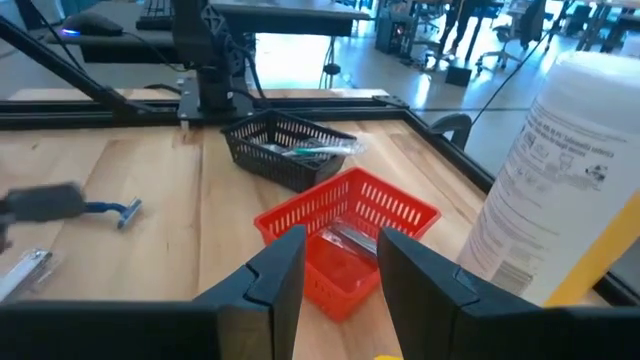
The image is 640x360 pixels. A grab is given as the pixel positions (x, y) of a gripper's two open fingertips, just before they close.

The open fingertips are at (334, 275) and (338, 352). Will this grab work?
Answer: Yes

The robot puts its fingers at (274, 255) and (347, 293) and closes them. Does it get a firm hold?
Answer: No

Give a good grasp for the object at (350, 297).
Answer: [[293, 299], [380, 312]]

